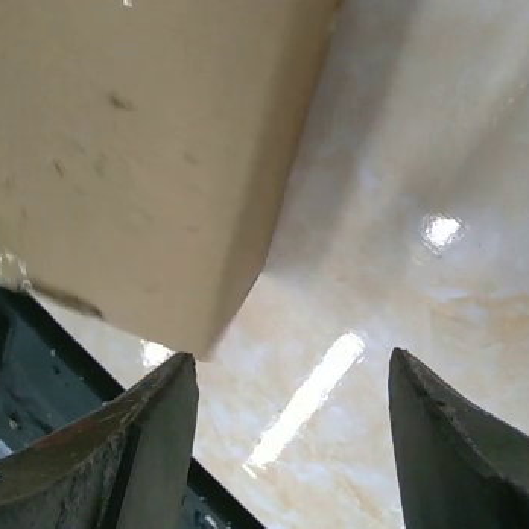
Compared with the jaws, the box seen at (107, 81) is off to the left.
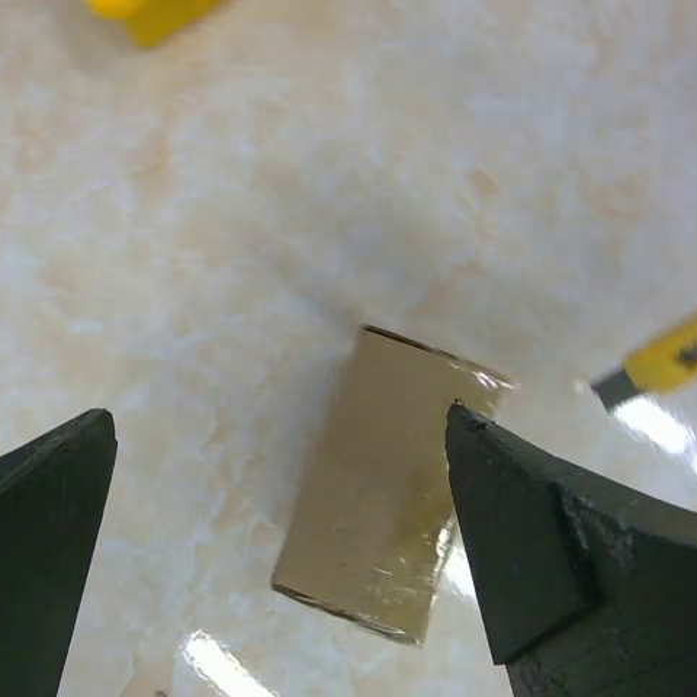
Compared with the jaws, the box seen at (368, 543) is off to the right.
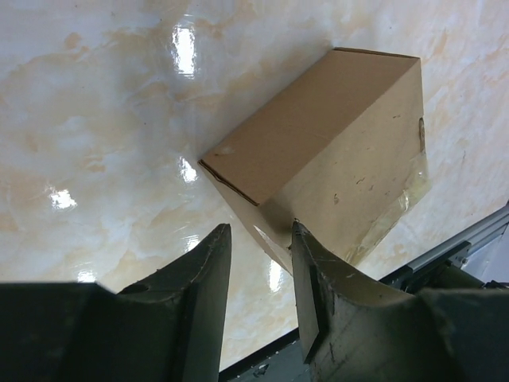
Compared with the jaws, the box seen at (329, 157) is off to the right.
